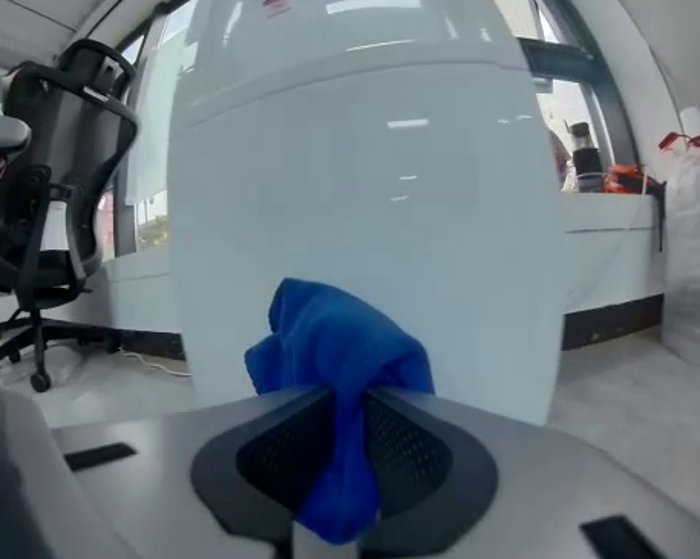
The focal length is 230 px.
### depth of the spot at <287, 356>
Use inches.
I'd say 4.6 in.

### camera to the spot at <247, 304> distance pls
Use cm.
Estimated at 15.6 cm.

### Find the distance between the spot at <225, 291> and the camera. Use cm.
15.9 cm.

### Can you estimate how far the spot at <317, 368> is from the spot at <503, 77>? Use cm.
Close to 21.3 cm.

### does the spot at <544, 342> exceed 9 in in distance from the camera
no

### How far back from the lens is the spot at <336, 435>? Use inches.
4.0 in, roughly.

